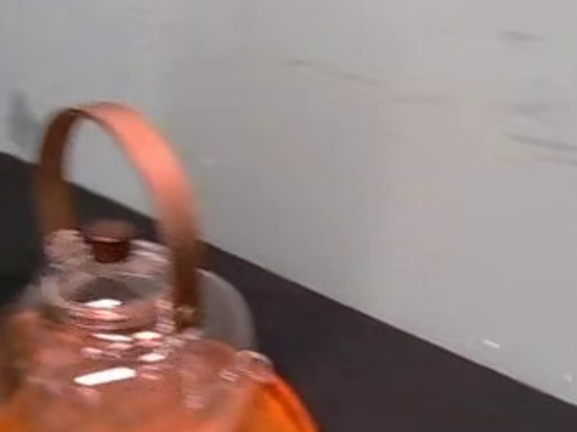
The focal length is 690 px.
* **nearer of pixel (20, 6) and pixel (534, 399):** pixel (534, 399)
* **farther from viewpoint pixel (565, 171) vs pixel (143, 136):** pixel (565, 171)
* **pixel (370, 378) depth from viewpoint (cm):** 45.2
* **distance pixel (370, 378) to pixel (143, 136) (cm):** 22.8
